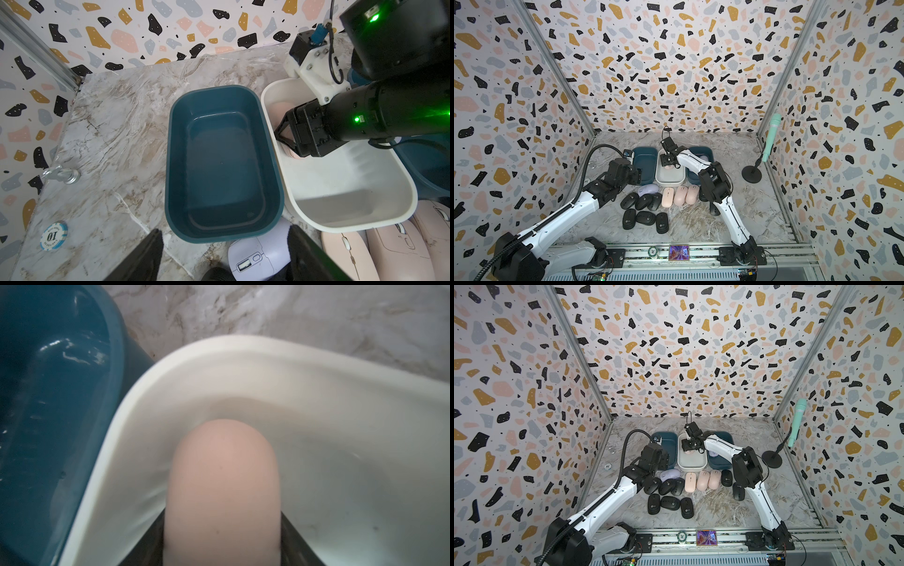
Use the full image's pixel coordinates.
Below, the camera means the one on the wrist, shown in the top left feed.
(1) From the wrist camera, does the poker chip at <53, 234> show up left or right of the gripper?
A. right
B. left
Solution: B
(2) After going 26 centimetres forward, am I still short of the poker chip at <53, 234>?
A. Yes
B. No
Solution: B
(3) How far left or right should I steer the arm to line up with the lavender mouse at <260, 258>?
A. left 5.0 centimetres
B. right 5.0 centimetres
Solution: B
